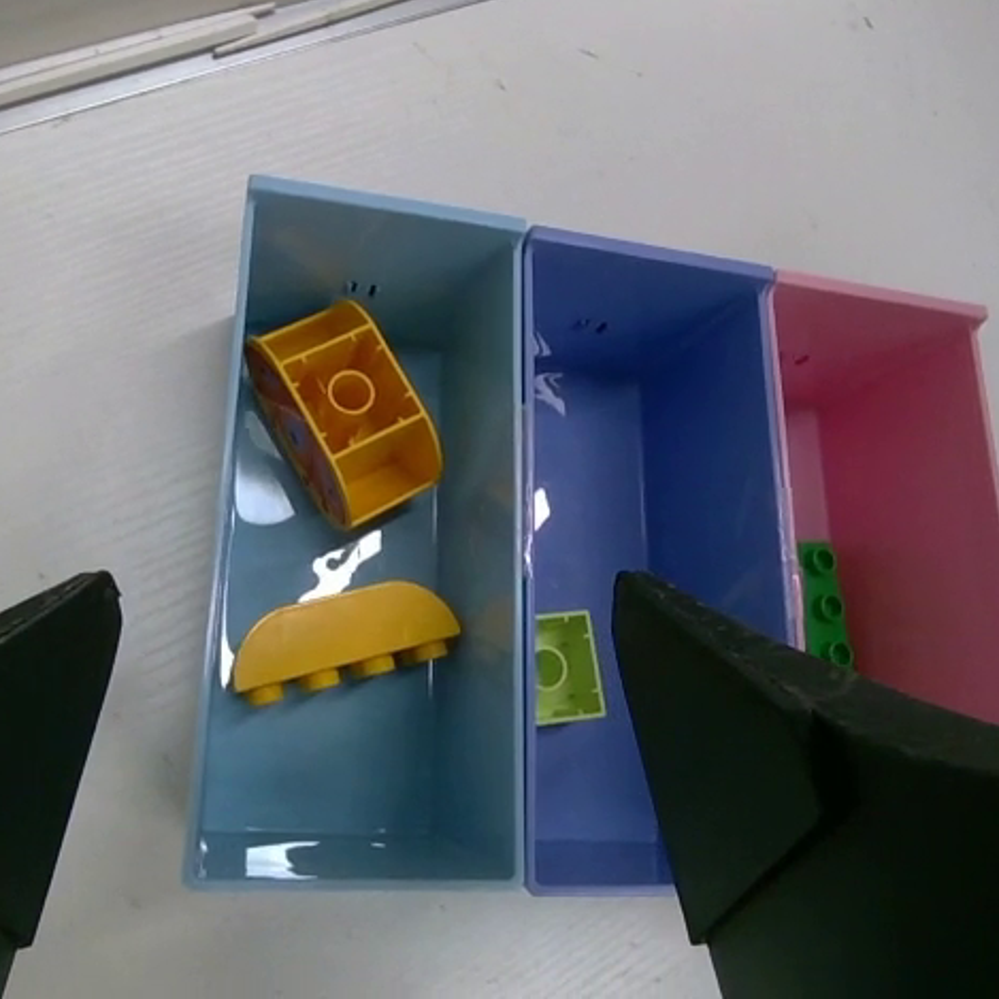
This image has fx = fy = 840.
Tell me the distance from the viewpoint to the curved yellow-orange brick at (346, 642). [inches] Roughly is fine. About 9 inches from the camera.
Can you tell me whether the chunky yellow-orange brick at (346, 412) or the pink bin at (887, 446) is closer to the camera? It looks like the chunky yellow-orange brick is nearer.
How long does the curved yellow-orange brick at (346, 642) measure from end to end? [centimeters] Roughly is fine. Maybe 6 centimeters.
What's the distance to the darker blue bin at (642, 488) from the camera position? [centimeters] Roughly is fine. 29 centimeters.
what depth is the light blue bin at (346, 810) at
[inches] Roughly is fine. 10 inches from the camera.
